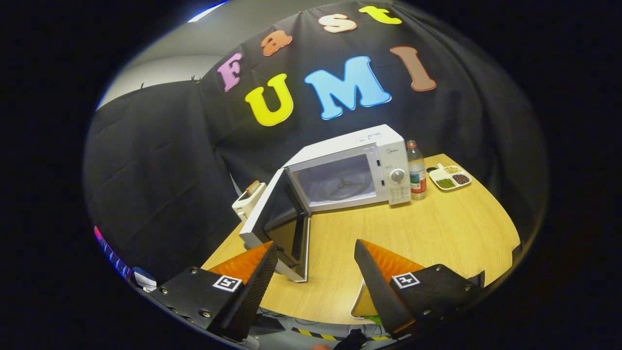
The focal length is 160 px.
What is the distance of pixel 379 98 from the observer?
587mm

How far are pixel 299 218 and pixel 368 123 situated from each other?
0.567 m

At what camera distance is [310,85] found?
2.142 ft

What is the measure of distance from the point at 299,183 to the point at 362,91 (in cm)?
54.6

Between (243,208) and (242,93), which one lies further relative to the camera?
(242,93)

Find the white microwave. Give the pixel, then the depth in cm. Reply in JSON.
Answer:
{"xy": [388, 160], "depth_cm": 39.8}

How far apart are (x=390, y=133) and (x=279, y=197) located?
0.402 m

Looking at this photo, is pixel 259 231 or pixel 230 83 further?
pixel 230 83

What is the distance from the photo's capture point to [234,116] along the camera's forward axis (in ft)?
2.789

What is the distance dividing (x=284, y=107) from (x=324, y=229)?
711mm

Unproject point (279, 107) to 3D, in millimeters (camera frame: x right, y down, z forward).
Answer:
(-199, -459, 758)

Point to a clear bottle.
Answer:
(417, 170)

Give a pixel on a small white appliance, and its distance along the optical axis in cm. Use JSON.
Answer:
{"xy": [247, 199], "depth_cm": 60.1}

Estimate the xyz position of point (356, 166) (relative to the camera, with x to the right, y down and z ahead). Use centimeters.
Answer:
(13.5, -5.7, 50.7)

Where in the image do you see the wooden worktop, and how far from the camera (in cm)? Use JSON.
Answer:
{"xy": [438, 228], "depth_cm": 30.9}

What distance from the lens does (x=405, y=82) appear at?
495 mm

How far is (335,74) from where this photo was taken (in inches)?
22.95

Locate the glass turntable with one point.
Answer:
(342,187)

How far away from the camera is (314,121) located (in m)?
0.752

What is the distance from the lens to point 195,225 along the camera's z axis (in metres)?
0.751

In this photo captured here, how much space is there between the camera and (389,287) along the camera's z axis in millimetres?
63

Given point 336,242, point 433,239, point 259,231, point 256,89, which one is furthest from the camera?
point 256,89
